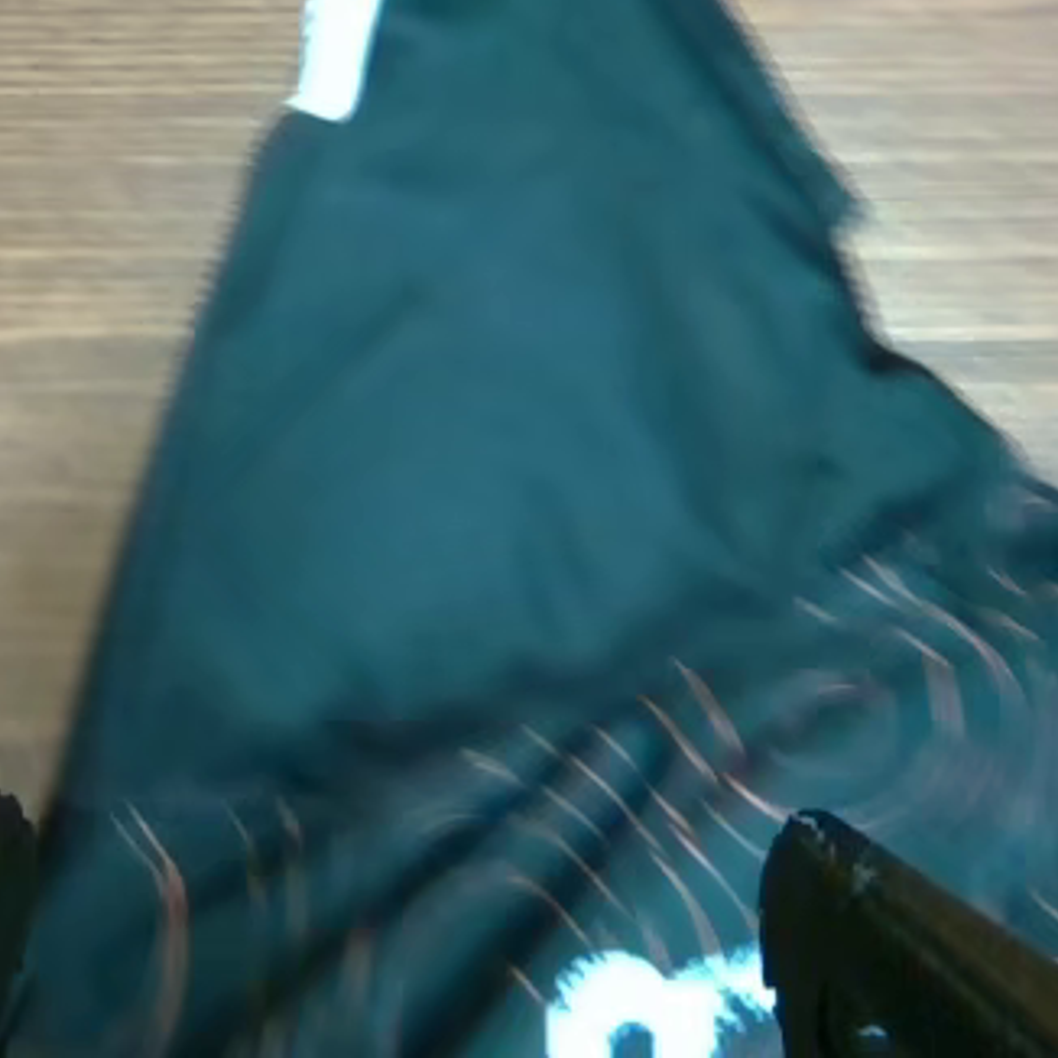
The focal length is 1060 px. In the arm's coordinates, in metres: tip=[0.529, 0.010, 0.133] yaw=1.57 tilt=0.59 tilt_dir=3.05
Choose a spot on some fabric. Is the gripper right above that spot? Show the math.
Fabric: pixel (602, 582)
Where the gripper would land: (362, 709)
Gap right in the image ≈ 0.054 m
Gap up in the image ≈ 0.028 m
Image right, in the arm's axes = (cos(yaw), sin(yaw)) = (cos(1.57), sin(1.57)) = (0.001, 1.000)
Image up, in the arm's axes = (-sin(yaw), cos(yaw)) = (-1.000, 0.001)
Move = gap right × image right + gap up × image up = 0.054 × (0.001, 1.000) + 0.028 × (-1.000, 0.001) = (-0.028, 0.054) m
Target = tip + move = (0.529, 0.010) + (-0.028, 0.054) = (0.501, 0.064) m
Length of the move = √((-0.028)² + 0.054²) = 0.061 m
Lined up (within 0.02 m)? 0.061 ≥ 0.02, so no
